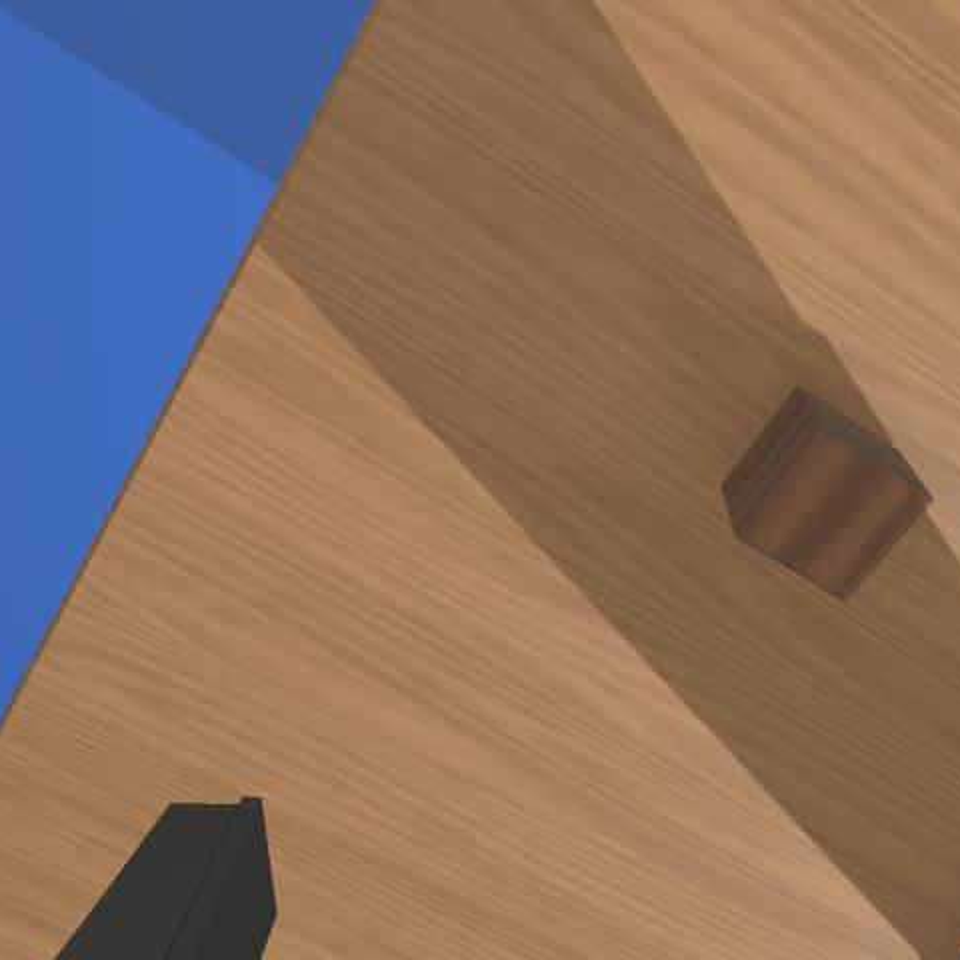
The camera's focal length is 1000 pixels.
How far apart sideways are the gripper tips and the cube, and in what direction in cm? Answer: right 4.2 cm
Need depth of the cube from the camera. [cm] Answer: 21.7 cm
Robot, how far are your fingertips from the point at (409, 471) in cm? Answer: 15.8 cm
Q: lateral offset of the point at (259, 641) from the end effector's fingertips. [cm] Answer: left 9.7 cm
